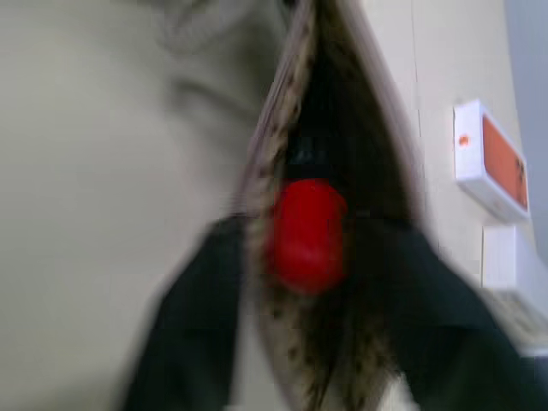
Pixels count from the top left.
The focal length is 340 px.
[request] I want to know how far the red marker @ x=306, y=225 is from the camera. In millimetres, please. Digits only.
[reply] 105
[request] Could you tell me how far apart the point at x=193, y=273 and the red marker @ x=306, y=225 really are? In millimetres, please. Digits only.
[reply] 43
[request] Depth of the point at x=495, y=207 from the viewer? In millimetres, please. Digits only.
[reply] 411
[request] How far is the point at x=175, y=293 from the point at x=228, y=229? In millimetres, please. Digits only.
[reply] 22
